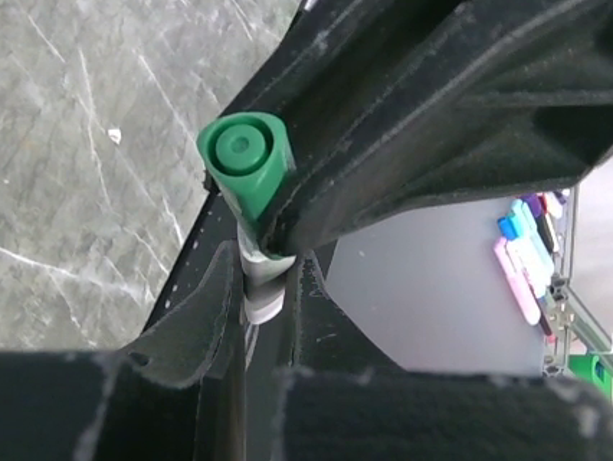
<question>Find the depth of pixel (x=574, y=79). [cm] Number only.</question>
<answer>10</answer>
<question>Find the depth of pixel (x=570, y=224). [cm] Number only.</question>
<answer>83</answer>
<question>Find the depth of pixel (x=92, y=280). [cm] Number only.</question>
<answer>31</answer>
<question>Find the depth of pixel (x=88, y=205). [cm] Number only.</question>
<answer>31</answer>
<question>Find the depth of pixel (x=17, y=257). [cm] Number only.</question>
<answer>28</answer>
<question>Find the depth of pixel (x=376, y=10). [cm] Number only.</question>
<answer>8</answer>
